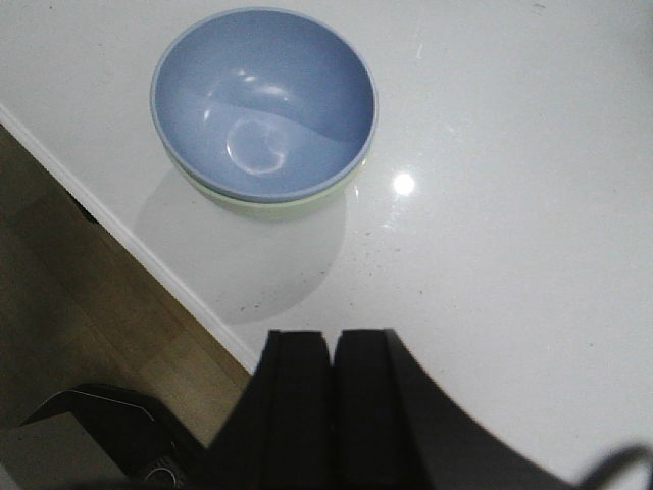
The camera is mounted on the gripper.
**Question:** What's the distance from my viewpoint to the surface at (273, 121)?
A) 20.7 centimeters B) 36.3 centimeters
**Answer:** B) 36.3 centimeters

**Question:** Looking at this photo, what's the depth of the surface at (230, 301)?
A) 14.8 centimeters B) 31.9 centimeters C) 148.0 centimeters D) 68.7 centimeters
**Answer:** B) 31.9 centimeters

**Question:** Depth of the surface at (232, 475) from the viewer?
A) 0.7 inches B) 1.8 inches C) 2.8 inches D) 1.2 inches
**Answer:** C) 2.8 inches

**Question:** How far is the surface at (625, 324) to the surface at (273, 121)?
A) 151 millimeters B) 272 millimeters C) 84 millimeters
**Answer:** B) 272 millimeters

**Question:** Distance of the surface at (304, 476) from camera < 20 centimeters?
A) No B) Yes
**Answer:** B) Yes

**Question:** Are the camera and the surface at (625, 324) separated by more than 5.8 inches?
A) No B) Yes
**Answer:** B) Yes

